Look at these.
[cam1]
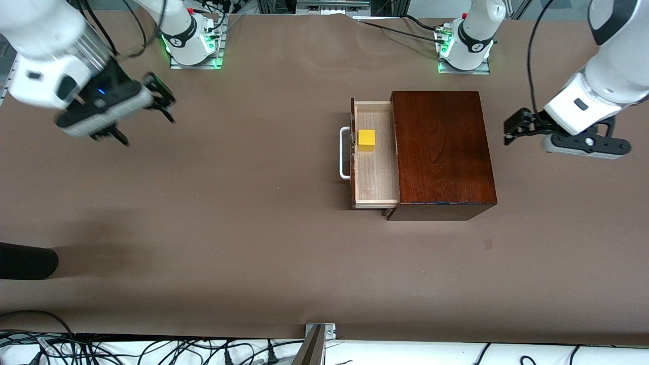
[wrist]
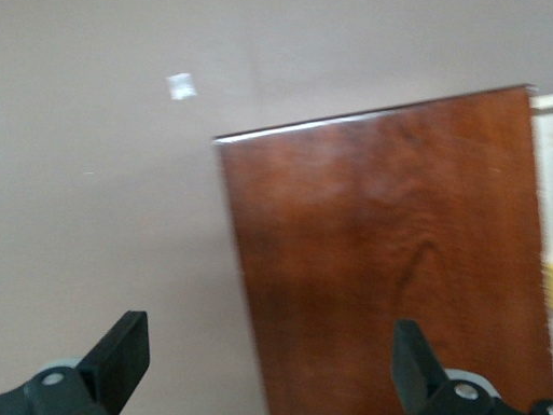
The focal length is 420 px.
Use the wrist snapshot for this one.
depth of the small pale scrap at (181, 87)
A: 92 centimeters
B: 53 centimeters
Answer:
B: 53 centimeters
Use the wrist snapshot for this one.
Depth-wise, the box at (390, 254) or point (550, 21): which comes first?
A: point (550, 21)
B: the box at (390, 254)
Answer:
B: the box at (390, 254)
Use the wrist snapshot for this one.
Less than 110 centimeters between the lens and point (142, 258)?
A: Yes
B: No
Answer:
A: Yes
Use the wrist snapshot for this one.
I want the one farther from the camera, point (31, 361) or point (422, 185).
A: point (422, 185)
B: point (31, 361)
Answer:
B: point (31, 361)
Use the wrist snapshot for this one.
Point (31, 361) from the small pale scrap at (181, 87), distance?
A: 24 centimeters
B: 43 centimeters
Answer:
B: 43 centimeters
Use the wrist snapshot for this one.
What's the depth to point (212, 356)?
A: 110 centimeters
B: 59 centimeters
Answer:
B: 59 centimeters
